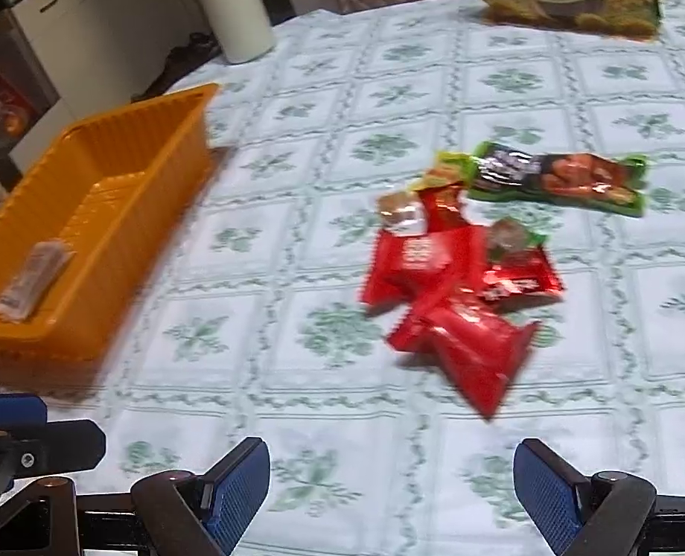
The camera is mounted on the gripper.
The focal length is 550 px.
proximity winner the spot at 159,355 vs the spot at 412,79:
the spot at 159,355
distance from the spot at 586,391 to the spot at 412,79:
34.9 centimetres
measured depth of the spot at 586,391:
23.8 centimetres
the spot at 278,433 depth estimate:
27.7 centimetres
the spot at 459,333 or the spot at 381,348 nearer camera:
the spot at 459,333
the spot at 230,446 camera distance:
28.1 centimetres
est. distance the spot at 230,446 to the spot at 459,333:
13.3 centimetres
